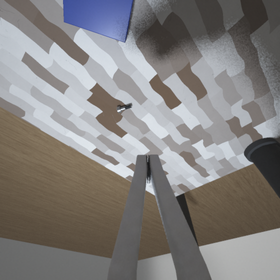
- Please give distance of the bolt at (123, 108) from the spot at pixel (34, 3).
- around 21.7 centimetres
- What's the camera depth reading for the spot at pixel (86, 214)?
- around 237.3 centimetres
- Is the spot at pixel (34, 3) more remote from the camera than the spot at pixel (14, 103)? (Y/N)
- N
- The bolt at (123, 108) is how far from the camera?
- around 33.1 centimetres
